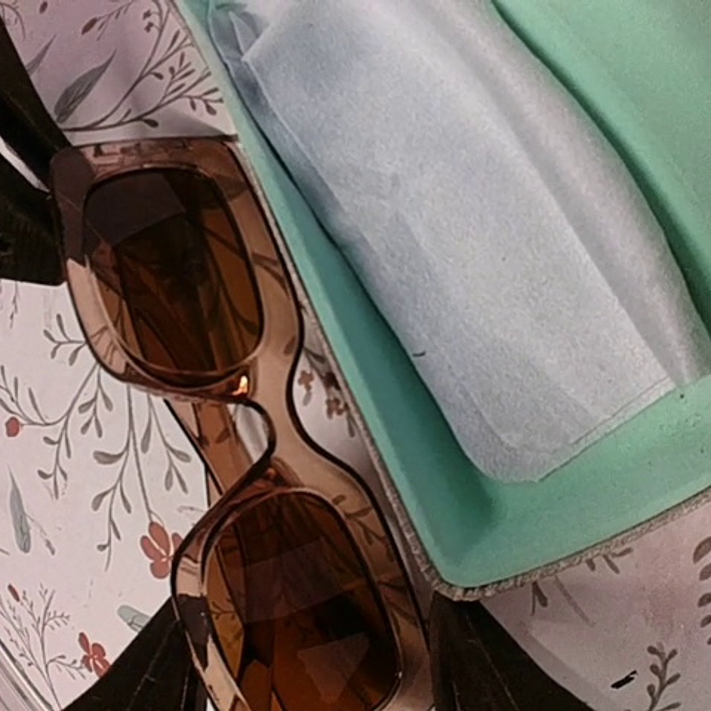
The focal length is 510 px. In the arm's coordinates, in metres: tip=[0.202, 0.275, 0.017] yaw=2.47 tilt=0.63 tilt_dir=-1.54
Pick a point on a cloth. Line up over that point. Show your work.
Cloth: pixel (495, 228)
Where the gripper would land: (318, 610)
Gap right in the image ≈ 0.036 m
Gap up in the image ≈ 0.074 m
Image right, in the arm's axes = (cos(yaw), sin(yaw)) = (cos(2.47), sin(2.47)) = (-0.783, 0.622)
Image up, in the arm's axes = (-sin(yaw), cos(yaw)) = (-0.622, -0.783)
Move = gap right × image right + gap up × image up = 0.036 × (-0.783, 0.622) + 0.074 × (-0.622, -0.783) = (-0.074, -0.036) m
Target = tip + move = (0.202, 0.275) + (-0.074, -0.036) = (0.128, 0.239) m
Distance to move = √((-0.074)² + (-0.036)²) = 0.082 m
Lined up to begin with (within 0.02 m)? 0.082 ≥ 0.02, so no
